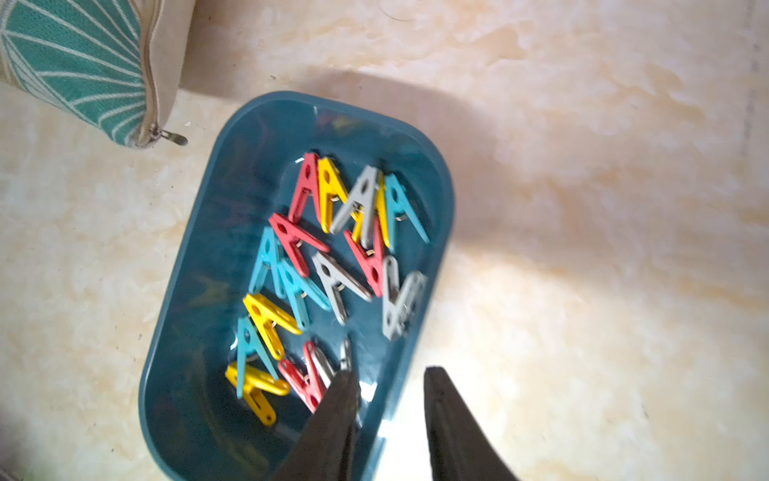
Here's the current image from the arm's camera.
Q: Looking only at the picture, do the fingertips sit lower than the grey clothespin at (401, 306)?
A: Yes
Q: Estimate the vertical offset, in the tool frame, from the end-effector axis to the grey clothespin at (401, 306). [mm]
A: Down 44 mm
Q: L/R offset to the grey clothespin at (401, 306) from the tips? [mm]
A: Right 7 mm
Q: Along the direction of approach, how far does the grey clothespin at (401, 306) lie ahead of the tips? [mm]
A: 97 mm
